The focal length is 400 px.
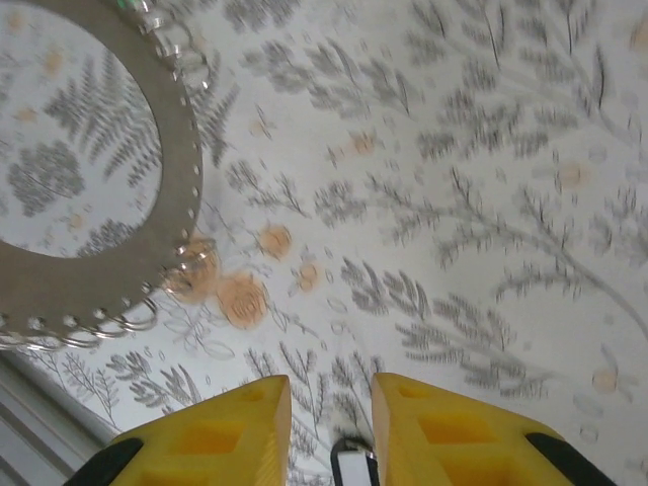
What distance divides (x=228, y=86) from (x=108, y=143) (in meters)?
0.094

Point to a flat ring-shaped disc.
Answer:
(181,197)

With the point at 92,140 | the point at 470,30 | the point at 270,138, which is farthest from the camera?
the point at 92,140

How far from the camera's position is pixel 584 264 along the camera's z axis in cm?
16.9

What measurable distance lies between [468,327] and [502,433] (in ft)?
0.410

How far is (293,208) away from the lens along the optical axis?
0.214 meters

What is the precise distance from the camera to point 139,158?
25.1 cm

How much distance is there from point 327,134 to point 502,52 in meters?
0.093

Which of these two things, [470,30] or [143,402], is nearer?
[470,30]

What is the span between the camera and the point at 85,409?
0.258 m

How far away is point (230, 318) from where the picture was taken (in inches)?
8.71

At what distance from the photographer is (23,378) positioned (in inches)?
10.79

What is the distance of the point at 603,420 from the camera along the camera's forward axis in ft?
0.534

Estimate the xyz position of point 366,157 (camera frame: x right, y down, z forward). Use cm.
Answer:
(2.0, -4.4, 20.4)

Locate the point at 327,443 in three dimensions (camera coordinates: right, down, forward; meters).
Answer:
(0.000, 0.102, 0.198)

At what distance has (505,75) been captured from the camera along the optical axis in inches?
7.30

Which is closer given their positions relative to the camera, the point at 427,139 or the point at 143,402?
the point at 427,139

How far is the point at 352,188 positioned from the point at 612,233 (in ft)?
0.385
